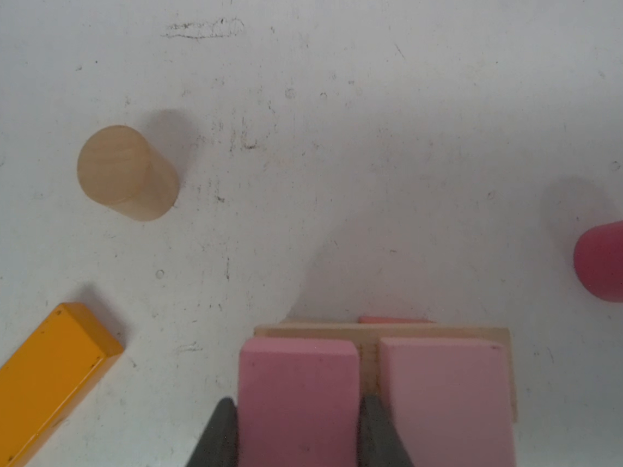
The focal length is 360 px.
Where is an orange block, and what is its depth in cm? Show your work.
Pixel: (5, 423)
Opposite edges: (5, 363), (64, 417)
Size in the image = √((64 − 5)² + (417 − 363)²) = 80 px
Actual size ≈ 3.0 cm
Distance = focal length × actual size ÷ size in the image = 360 × 3.0 ÷ 80 = 13.5 cm
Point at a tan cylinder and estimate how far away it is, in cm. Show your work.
Pixel: (128, 178)
Opposite edges: (99, 204), (154, 149)
Size in the image = √((154 − 99)² + (204 − 149)²) = 78 px
Actual size ≈ 2.7 cm
Distance = focal length × actual size ÷ size in the image = 360 × 2.7 ÷ 78 = 12.5 cm
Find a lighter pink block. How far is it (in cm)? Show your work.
Pixel: (288, 425)
Opposite edges: (239, 429), (357, 431)
Size in the image = √((357 − 239)² + (431 − 429)²) = 118 px
Actual size ≈ 2.6 cm
Distance = focal length × actual size ÷ size in the image = 360 × 2.6 ÷ 118 = 7.9 cm
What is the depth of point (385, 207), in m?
0.16
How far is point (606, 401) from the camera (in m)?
0.14
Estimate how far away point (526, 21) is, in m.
0.17
